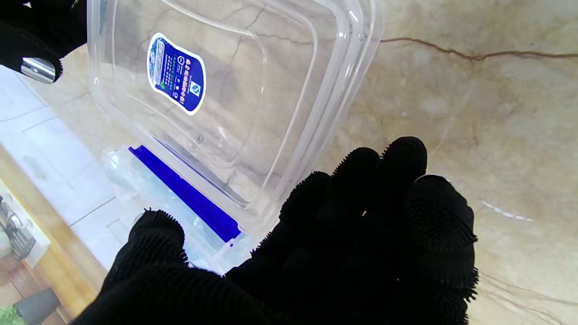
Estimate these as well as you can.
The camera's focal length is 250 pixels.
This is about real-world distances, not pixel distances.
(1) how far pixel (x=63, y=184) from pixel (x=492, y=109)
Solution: 29.6 in
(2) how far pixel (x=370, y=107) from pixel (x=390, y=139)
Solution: 0.8 in
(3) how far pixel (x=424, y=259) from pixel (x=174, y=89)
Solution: 9.9 in
